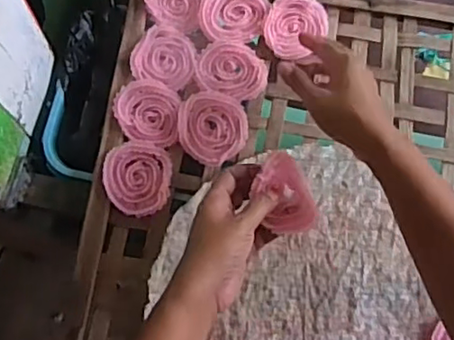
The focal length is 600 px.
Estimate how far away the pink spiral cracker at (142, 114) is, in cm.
66.5
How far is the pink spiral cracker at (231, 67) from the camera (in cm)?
68.5
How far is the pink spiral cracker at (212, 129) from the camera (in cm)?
66.7
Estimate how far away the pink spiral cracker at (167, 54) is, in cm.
69.3
